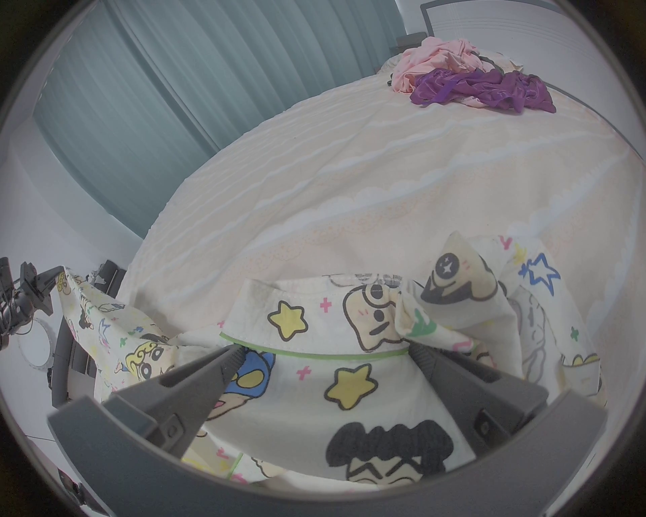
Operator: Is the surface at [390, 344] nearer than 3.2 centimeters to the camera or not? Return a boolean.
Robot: false
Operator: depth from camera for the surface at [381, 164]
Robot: 15 centimeters
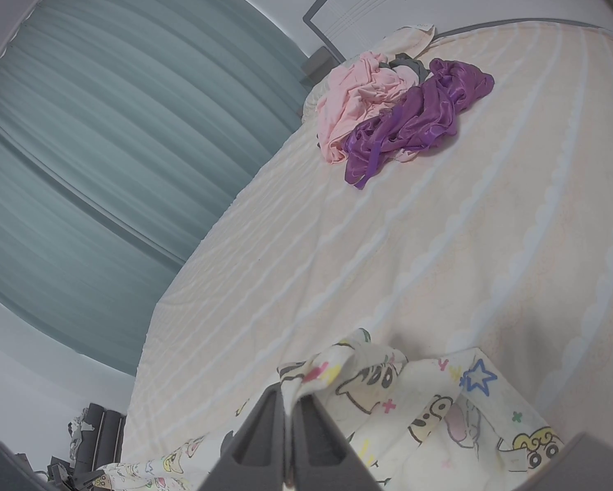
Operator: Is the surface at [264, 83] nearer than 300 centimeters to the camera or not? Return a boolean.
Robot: true
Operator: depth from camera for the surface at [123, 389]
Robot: 139 centimeters
